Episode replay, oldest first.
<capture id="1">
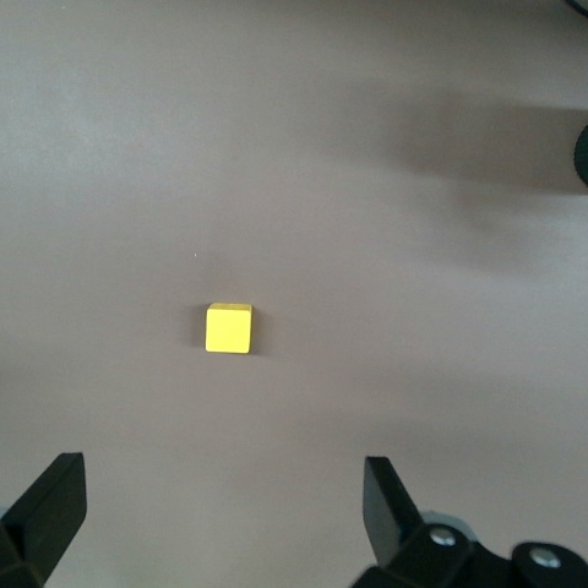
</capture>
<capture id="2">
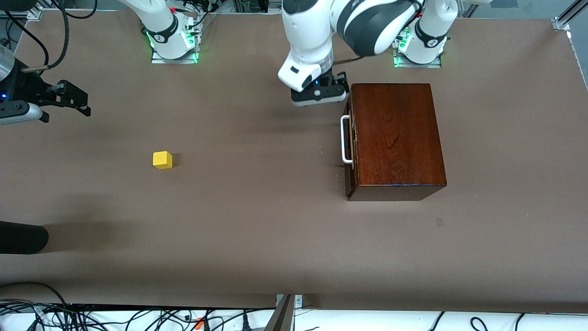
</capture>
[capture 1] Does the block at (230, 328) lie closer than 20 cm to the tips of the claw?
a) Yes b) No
b) No
